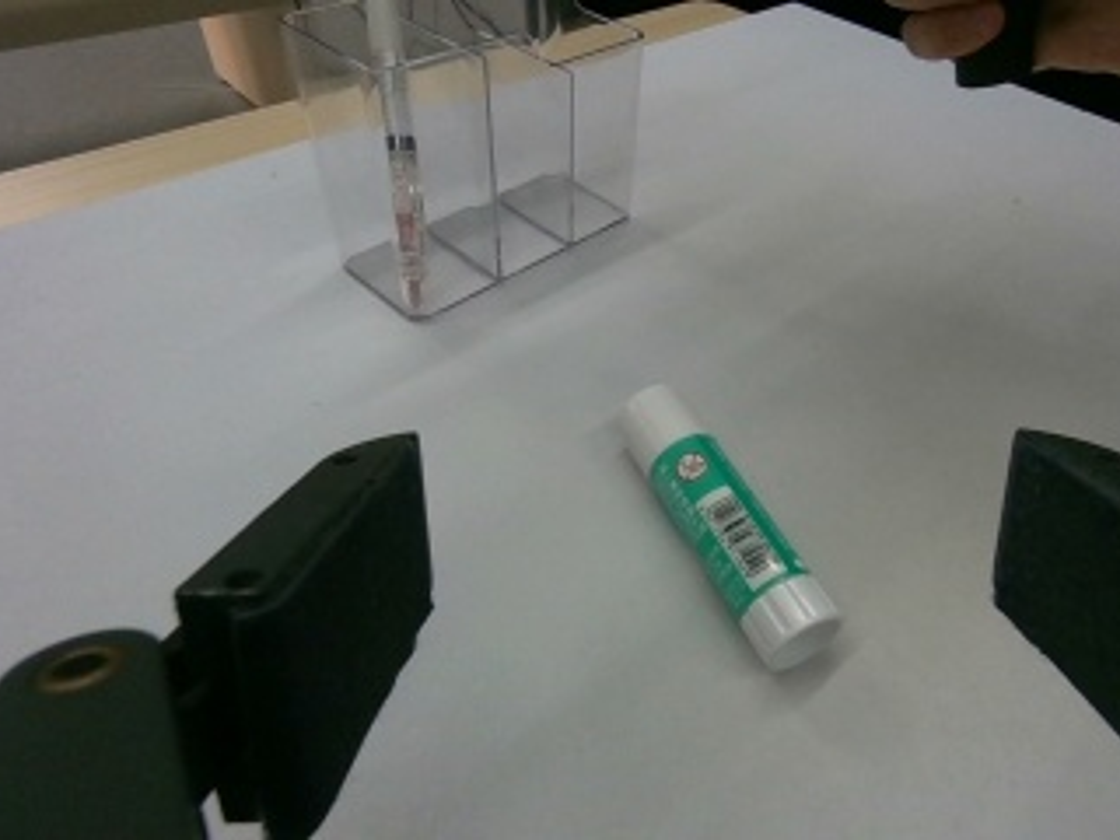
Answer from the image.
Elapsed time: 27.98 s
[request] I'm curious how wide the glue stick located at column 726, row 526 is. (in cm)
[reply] 2.2 cm
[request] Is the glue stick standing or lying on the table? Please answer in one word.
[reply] Lying
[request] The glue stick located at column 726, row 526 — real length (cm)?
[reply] 9.8 cm
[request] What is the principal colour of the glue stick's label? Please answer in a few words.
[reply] Green, with white markings
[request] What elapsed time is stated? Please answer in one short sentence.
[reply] The stated elapsed time is 27.98 s.
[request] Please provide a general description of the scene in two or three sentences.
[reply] A glue stick rests on a pale tabletop between two dark gripper jaws. Behind it stands a clear, divided organizer with a pen in one of its compartments. Part of a person's hand is visible at the upper right.
